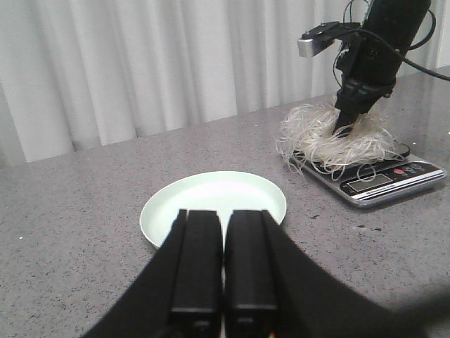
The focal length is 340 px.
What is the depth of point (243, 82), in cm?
84.7
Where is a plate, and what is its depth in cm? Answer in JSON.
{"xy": [221, 191], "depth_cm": 49.8}
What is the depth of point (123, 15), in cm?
69.4
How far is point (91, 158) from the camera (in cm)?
67.5
